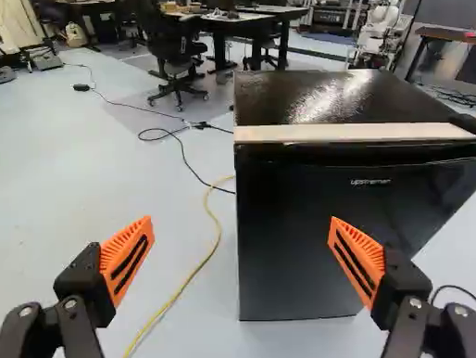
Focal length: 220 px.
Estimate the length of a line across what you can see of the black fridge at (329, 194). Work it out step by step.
Real span ≈ 44.8 cm
Edge pixels: (236, 196), (474, 191)
Span in pixels = √((474 − 236)² + (196 − 191)²) = 238 px
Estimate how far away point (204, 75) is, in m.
3.144
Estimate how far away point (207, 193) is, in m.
1.366
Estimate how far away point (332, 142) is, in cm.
36.2
